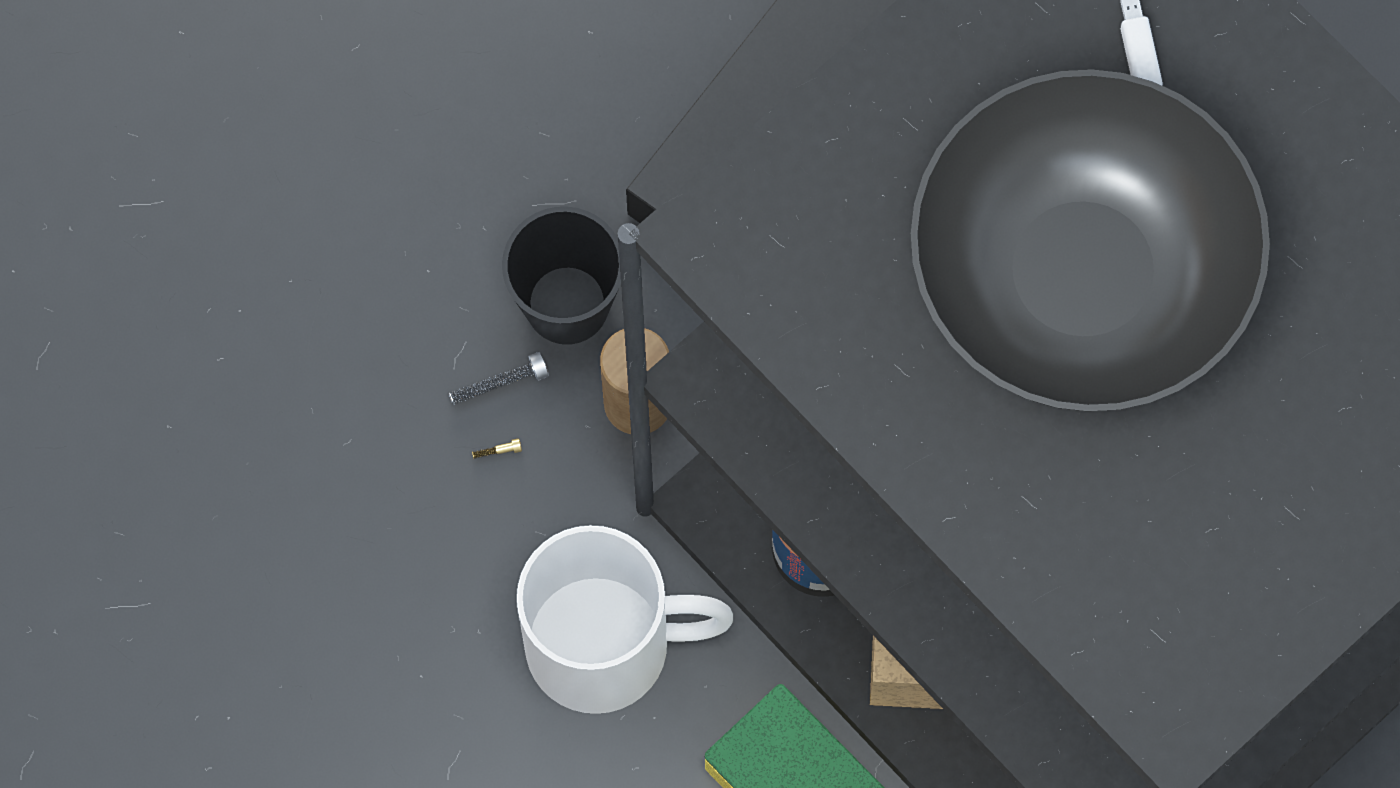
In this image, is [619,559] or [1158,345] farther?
[619,559]

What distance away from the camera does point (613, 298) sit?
2.727m

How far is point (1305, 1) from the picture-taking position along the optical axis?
2.848 metres

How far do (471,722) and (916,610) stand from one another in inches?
13.77

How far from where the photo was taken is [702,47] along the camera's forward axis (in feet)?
9.323

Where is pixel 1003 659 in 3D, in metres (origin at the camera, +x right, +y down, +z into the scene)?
(0.152, 0.133, 2.478)

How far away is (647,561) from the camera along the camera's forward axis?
264.7 cm

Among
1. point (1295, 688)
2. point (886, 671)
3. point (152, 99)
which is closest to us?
point (1295, 688)

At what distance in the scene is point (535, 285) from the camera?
110.17 inches

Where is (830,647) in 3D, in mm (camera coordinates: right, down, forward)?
(72, 140, 2729)

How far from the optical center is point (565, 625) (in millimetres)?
2744

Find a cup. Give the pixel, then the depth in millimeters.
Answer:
(563, 272), 2800 millimeters

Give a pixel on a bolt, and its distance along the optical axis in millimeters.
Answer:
(499,449), 2770 millimeters

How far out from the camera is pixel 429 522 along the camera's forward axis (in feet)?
9.071

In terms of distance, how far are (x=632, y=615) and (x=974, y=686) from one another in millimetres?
324

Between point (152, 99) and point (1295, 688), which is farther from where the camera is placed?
point (152, 99)

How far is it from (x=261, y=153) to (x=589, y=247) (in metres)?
0.205

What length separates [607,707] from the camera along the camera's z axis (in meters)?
2.722

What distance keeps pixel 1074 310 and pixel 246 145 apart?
28.03 inches
